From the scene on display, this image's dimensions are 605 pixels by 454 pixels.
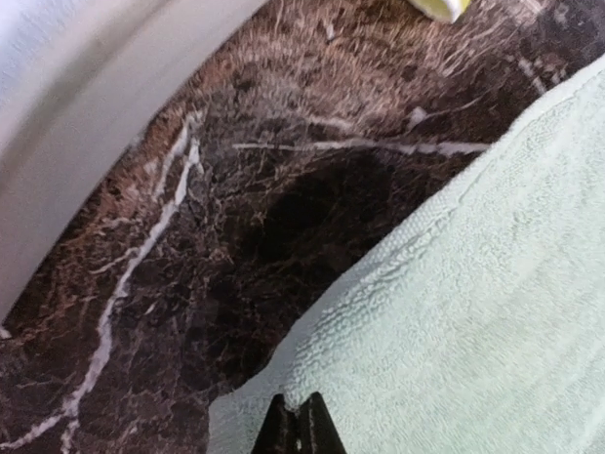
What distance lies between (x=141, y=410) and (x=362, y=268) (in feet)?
0.378

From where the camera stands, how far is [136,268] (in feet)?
0.411

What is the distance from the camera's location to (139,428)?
0.122 metres

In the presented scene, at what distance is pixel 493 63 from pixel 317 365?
160 millimetres

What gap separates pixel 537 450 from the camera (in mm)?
121

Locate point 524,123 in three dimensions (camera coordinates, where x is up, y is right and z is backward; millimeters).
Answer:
(47, 102, -125)

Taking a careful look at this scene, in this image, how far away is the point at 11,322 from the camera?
121mm

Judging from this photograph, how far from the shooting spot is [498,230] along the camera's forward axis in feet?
0.397

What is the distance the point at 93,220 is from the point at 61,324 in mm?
53

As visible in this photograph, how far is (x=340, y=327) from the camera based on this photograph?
0.117m

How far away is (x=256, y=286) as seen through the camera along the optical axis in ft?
0.416

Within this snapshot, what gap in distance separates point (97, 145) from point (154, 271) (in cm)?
5.6

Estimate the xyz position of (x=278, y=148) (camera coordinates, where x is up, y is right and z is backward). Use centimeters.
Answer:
(3.1, -0.9, -12.9)

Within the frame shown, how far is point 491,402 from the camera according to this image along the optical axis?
0.392 ft

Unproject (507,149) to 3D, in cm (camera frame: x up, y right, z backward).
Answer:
(3.3, 8.7, -12.2)

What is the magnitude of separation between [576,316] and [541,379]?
0.035 m

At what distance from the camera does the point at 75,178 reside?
9.4cm

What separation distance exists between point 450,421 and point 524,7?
225 mm
